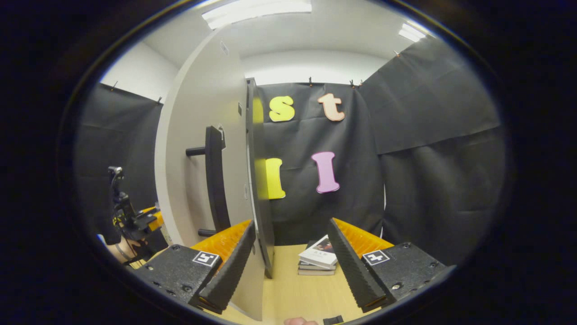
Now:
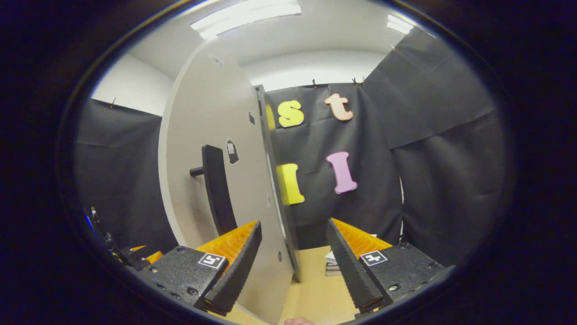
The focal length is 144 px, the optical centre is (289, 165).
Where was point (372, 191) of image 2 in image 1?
[354, 194]
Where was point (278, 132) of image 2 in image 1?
[266, 125]
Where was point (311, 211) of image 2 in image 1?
[291, 208]
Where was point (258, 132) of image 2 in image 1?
[242, 124]
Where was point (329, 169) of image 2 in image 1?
[313, 168]
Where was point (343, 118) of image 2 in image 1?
[334, 118]
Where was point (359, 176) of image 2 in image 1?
[342, 178]
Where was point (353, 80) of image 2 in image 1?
[351, 82]
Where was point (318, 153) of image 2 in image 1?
[305, 150]
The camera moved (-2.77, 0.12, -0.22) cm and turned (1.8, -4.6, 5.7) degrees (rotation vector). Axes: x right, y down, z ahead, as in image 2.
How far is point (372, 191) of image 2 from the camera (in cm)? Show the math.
Match in image 1: (354, 194)
Lens distortion: too large to triangulate
Estimated depth ≈ 80.9 cm
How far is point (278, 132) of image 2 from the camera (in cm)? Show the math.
Match in image 1: (266, 125)
Lens distortion: too large to triangulate
Estimated depth ≈ 92.7 cm
